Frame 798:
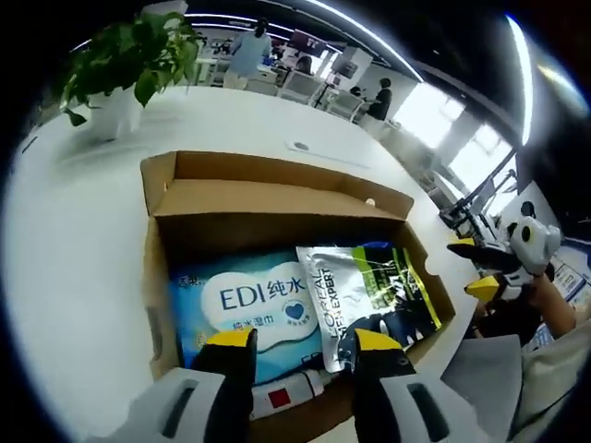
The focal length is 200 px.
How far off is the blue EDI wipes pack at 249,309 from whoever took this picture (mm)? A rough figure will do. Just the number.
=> 146
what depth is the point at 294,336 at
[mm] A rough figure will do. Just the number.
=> 145
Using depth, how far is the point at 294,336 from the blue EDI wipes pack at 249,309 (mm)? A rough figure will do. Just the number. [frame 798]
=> 42
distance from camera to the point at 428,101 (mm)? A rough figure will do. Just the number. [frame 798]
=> 3142
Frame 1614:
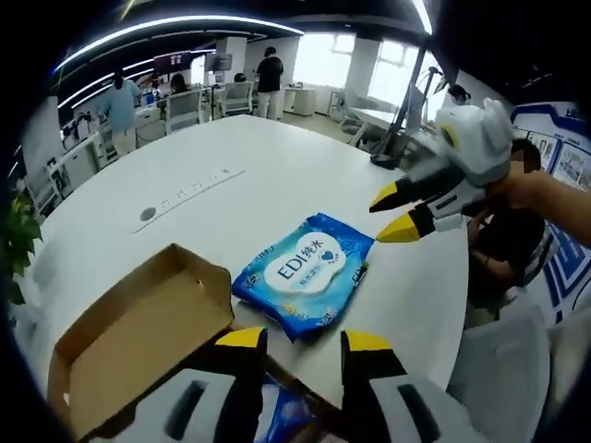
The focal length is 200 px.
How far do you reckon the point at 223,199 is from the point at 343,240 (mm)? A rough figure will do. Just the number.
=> 246
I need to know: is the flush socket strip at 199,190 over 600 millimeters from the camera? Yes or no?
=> no
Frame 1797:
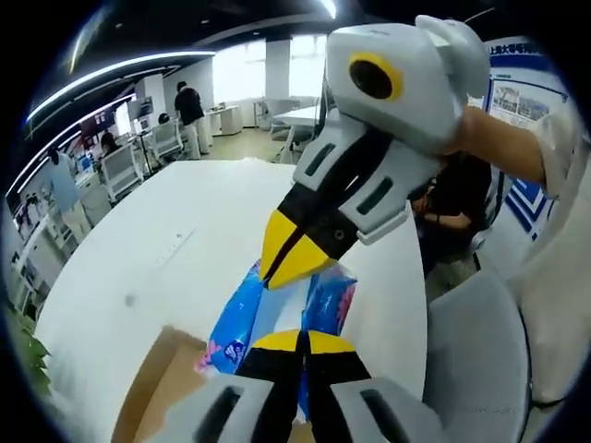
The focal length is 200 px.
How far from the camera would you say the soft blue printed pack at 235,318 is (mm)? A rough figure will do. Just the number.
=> 119
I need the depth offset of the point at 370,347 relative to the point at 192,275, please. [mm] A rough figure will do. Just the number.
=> -88
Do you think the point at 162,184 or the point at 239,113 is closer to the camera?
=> point at 162,184
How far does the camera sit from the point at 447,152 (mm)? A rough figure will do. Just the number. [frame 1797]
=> 72
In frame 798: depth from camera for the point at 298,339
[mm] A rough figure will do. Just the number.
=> 145
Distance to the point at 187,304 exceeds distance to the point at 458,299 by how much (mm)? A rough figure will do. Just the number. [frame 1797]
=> 53
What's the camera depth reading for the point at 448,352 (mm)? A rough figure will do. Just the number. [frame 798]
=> 256
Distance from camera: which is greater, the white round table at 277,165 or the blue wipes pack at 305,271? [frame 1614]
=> white round table
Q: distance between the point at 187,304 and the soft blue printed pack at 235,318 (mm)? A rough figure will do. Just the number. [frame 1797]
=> 267
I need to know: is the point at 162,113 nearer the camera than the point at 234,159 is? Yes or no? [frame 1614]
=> no
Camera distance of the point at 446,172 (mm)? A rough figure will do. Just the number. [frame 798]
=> 3232
